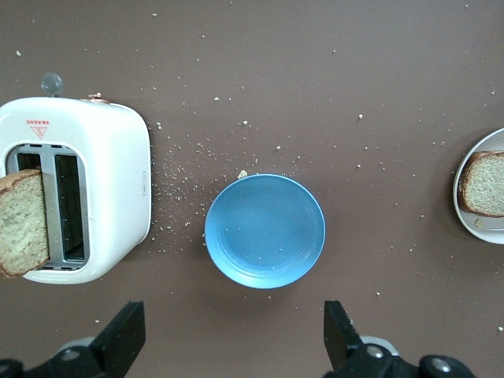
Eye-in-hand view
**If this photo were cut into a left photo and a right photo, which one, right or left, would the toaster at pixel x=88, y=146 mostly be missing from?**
right

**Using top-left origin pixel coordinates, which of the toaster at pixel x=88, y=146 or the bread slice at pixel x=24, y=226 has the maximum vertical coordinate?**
the bread slice

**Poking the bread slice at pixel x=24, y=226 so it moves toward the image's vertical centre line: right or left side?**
left

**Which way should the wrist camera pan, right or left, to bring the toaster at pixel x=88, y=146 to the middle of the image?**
left

